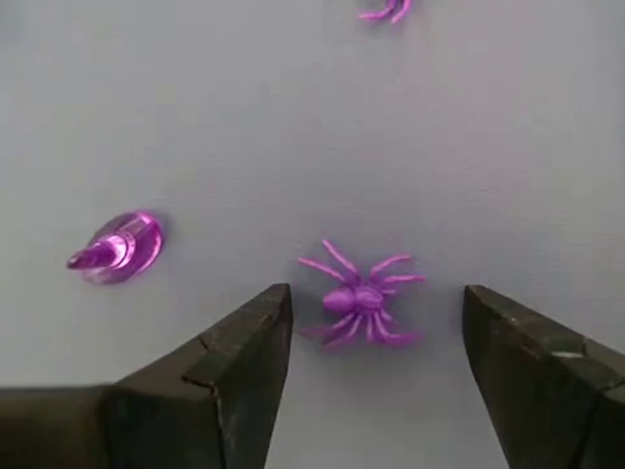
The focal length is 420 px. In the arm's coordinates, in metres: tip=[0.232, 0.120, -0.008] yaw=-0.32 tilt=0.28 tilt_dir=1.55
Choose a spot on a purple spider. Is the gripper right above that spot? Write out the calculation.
Purple spider: pixel (358, 298)
Going straight down, the gripper lands at: (380, 305)
Gap right in the picture ≈ -0.006 m
Gap up in the picture ≈ 0.001 m
Picture right, in the arm's axes = (cos(yaw), sin(yaw)) = (cos(-0.32), sin(-0.32)) = (0.949, -0.315)
Picture up, in the arm's axes = (-sin(yaw), cos(yaw)) = (0.315, 0.949)
Move = gap right × picture right + gap up × picture up = -0.006 × (0.949, -0.315) + 0.001 × (0.315, 0.949) = (-0.005, 0.003) m
Target = tip + move = (0.232, 0.120) + (-0.005, 0.003) = (0.227, 0.123) m
Distance to move = √((-0.005)² + 0.003²) = 0.006 m
Lined up (within 0.02 m)? 0.006 < 0.02, so yes
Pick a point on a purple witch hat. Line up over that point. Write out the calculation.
Purple witch hat: pixel (116, 245)
Going straight down, the gripper lands at: (380, 305)
Gap right in the picture ≈ -0.063 m
Gap up in the picture ≈ 0.016 m
Picture right, in the arm's axes = (cos(yaw), sin(yaw)) = (cos(-0.32), sin(-0.32)) = (0.949, -0.315)
Picture up, in the arm's axes = (-sin(yaw), cos(yaw)) = (0.315, 0.949)
Move = gap right × picture right + gap up × picture up = -0.063 × (0.949, -0.315) + 0.016 × (0.315, 0.949) = (-0.055, 0.035) m
Target = tip + move = (0.232, 0.120) + (-0.055, 0.035) = (0.177, 0.155) m
Distance to move = √((-0.055)² + 0.035²) = 0.065 m
Already lined up (within 0.02 m)? 0.065 ≥ 0.02, so no
